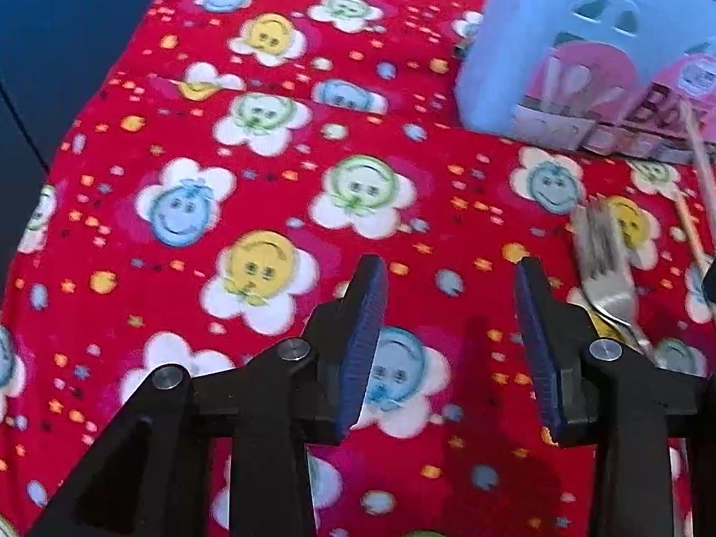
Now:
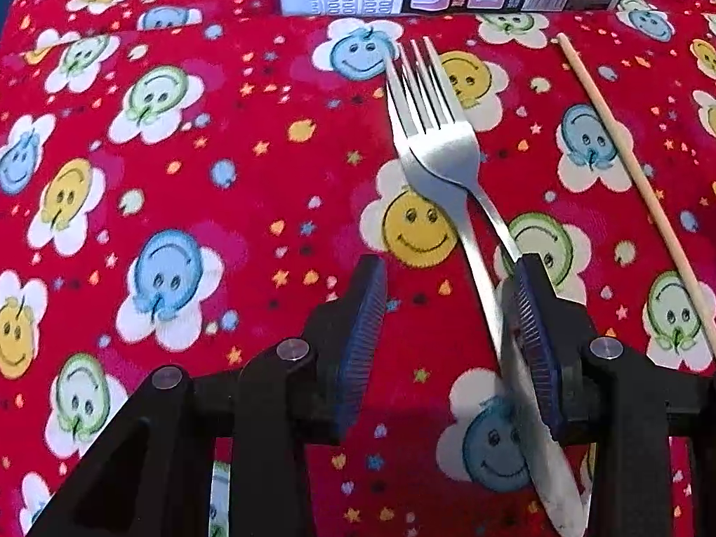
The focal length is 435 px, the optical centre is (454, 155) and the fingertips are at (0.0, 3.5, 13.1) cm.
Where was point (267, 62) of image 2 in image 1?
[476, 180]
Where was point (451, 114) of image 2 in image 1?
[622, 257]
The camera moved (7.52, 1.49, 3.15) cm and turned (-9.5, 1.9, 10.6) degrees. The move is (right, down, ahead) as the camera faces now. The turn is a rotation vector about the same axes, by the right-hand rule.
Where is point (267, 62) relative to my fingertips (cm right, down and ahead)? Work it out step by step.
Same point in image 1: (476, 180)
Lens distortion: too large to triangulate
Estimated depth ≈ 15.7 cm
Right of the camera ≈ -7.4 cm
Down from the camera ≈ -3.6 cm
From the fingertips = (right, down, depth) - fingertips = (-7.4, -3.6, 15.7) - (0.0, 3.5, 13.1) = (-7.4, -7.1, 2.6) cm
If I closed now, would that point be between the fingertips? no
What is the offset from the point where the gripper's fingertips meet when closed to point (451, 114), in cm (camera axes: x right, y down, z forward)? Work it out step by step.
Same point in image 1: (622, 257)
Lens distortion: too large to triangulate
Estimated depth ≈ 15.1 cm
Right of the camera = (x - centre x) × depth / focal length = (451 - 454) × 15.1 / 435 = -0.1 cm
Down from the camera = (y - centre y) × depth / focal length = (114 - 155) × 15.1 / 435 = -1.4 cm
From the fingertips = (right, down, depth) - fingertips = (-0.1, -1.4, 15.1) - (0.0, 3.5, 13.1) = (-0.1, -4.9, 2.0) cm
If I closed now, would that point be between the fingertips? no
